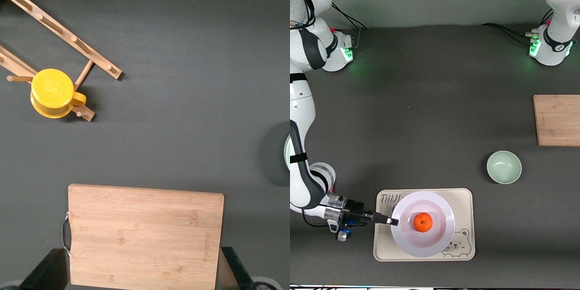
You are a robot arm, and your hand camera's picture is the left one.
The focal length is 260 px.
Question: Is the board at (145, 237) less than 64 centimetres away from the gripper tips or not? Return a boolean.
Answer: true

